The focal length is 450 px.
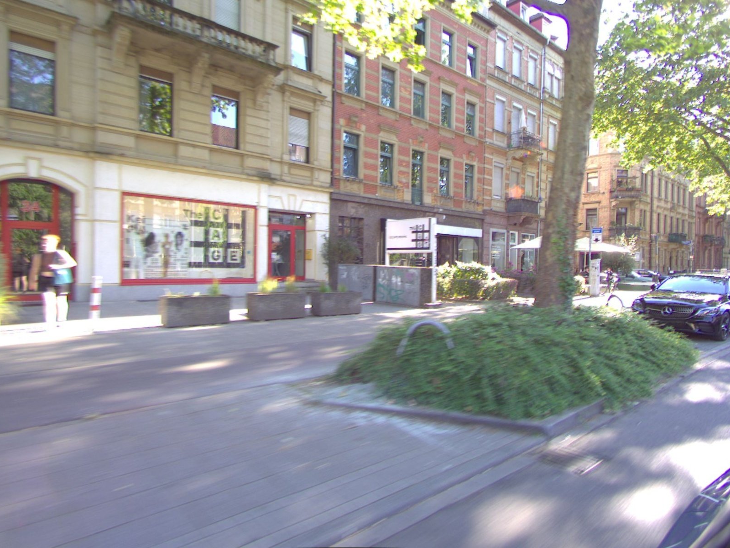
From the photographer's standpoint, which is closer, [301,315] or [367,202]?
[301,315]

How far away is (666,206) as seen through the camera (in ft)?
160

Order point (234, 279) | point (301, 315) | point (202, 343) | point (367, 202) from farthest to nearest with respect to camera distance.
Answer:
point (367, 202)
point (234, 279)
point (301, 315)
point (202, 343)

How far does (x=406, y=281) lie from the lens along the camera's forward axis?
1496 cm

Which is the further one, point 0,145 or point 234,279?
point 234,279

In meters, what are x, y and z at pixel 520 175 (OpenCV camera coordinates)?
(10.09, -6.17, 29.69)

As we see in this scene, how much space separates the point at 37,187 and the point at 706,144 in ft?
109

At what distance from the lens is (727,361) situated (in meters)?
7.46

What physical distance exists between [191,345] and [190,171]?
31.5 ft

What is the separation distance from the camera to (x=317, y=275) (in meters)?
19.1

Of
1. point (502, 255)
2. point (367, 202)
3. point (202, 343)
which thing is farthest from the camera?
point (502, 255)

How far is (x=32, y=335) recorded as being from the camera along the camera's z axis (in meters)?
7.63

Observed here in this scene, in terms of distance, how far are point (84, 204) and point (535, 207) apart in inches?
981

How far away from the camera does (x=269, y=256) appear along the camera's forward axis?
60.1 feet

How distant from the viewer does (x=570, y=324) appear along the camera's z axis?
621 centimetres

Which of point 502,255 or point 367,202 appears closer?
point 367,202

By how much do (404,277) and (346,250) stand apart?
3874 mm

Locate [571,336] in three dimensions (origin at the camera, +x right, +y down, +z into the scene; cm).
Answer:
(257, 75, 576)

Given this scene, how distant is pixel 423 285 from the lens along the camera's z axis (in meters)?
14.6

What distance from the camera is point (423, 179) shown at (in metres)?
23.7

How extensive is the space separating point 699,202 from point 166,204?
214ft

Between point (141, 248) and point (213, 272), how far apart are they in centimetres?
281

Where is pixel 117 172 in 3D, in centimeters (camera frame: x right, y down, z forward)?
(-761, -298, 1361)
